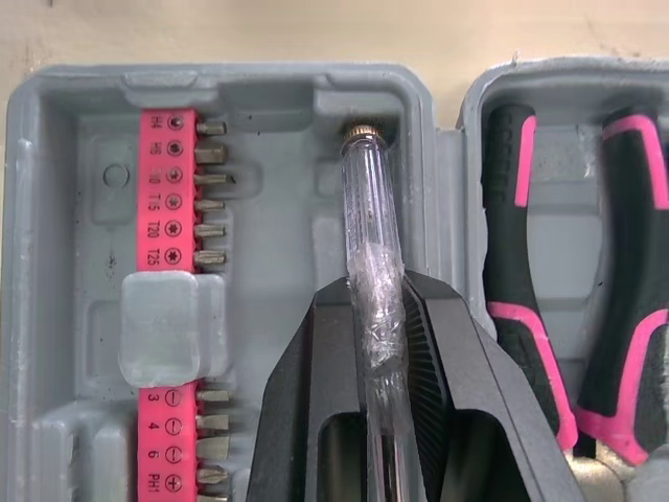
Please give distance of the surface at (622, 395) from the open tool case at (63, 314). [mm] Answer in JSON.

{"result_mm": 163}

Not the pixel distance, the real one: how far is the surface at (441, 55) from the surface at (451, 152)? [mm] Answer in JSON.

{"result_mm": 42}

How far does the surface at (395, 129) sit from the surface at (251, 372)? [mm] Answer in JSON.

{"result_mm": 85}

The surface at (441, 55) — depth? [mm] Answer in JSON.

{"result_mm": 139}

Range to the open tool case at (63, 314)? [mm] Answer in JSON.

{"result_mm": 122}

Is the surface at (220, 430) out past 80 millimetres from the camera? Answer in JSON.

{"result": true}

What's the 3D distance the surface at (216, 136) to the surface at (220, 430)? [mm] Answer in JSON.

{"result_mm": 89}

